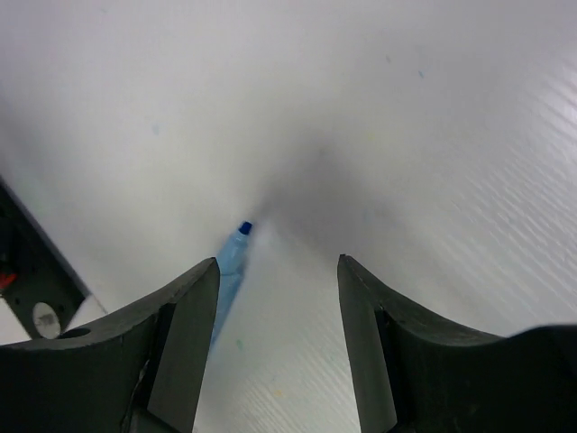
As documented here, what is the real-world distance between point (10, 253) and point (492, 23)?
0.335 meters

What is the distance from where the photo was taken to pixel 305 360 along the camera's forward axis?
0.187 m

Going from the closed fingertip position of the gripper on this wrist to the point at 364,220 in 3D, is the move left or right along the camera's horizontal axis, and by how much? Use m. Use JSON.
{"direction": "right", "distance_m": 0.039}

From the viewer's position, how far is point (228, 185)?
0.190 metres

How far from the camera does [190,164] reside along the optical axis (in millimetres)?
199

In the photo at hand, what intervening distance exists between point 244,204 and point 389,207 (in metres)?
0.075

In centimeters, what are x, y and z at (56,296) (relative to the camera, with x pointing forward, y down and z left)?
(25.5, 5.6, 16.9)

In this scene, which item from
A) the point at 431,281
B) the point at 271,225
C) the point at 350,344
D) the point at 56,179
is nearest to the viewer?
the point at 350,344

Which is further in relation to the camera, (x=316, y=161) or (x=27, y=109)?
(x=27, y=109)

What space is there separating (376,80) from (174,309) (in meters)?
0.120

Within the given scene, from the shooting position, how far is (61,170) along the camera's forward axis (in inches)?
9.82

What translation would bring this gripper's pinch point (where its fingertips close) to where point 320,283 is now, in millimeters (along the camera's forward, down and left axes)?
(27, 13, -20)

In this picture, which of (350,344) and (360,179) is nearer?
(350,344)

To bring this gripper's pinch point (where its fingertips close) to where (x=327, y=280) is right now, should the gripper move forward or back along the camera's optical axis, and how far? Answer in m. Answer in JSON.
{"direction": "forward", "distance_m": 0.025}

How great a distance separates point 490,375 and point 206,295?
103mm

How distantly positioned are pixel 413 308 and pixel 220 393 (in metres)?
0.170

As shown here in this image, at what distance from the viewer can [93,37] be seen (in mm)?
216

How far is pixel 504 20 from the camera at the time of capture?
0.418ft

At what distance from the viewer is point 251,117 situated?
178mm

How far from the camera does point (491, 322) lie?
14.5cm

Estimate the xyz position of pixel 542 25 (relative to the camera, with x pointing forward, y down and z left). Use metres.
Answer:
(0.123, -0.067, -0.088)

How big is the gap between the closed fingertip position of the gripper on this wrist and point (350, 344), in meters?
0.043

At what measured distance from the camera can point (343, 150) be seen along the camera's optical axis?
0.526 ft

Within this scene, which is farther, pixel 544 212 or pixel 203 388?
pixel 203 388

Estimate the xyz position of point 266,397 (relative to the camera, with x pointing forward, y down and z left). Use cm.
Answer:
(20.2, 10.2, 1.4)

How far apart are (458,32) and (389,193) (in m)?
0.067

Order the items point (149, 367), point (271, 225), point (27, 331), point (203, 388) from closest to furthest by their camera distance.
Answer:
point (149, 367) < point (271, 225) < point (203, 388) < point (27, 331)
